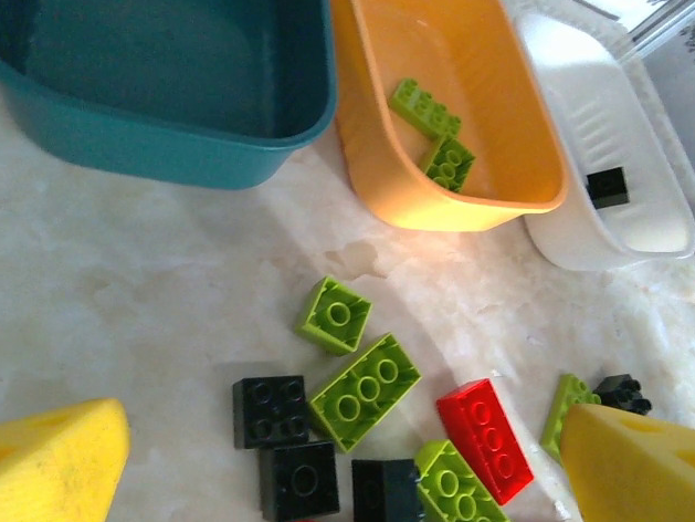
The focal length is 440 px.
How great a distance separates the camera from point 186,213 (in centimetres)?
24.0

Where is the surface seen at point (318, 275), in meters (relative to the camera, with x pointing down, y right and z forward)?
(0.009, -0.018, 0.266)

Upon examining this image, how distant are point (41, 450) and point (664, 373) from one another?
48.5 centimetres

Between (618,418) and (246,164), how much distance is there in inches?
7.44

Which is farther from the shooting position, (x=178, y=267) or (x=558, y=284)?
(x=558, y=284)

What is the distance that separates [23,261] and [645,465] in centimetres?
23.4

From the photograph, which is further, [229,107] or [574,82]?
[574,82]

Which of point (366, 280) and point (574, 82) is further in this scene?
point (574, 82)

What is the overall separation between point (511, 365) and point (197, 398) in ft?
0.72

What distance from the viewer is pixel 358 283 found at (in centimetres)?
27.7

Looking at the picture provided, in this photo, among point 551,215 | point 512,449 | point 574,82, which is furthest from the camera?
point 574,82

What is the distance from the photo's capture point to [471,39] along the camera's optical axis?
15.41 inches

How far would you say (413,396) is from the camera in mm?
266

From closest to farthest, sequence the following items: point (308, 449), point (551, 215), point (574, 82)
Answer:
point (308, 449) → point (551, 215) → point (574, 82)

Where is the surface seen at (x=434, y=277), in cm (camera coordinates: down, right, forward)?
(1.1, 6.2, 31.0)

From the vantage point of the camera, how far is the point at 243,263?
0.24m

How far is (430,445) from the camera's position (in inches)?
9.69

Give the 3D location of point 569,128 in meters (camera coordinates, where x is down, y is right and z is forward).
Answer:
(-0.145, 0.244, 0.480)

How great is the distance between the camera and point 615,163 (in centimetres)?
44.8

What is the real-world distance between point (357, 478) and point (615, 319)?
30.2 cm

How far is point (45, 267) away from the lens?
0.648 ft

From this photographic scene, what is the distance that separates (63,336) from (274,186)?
142mm

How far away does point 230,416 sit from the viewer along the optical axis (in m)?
0.21
